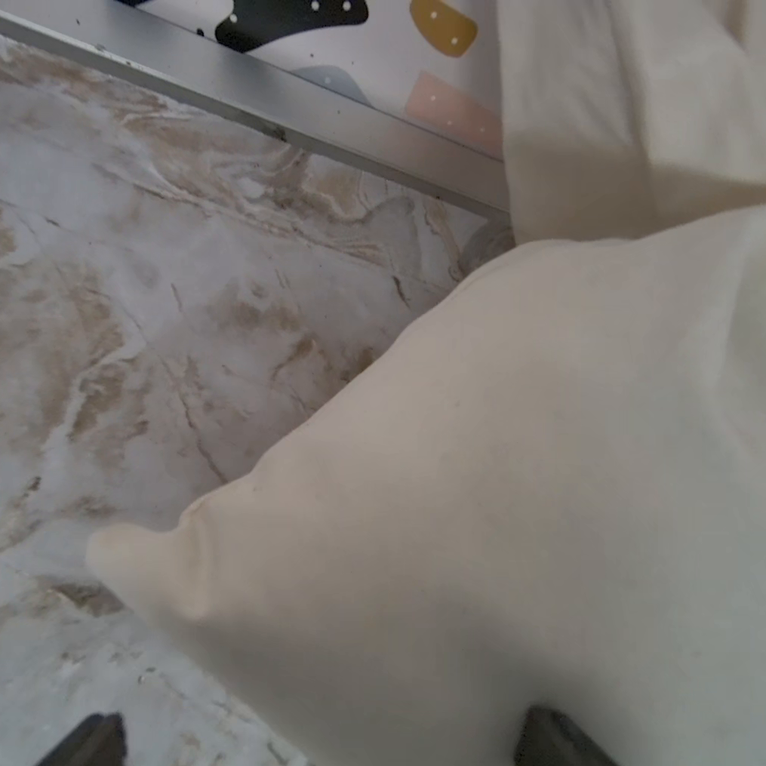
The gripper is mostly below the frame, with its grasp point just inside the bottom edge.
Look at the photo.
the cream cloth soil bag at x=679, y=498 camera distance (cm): 9.3
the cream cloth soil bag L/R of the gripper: right
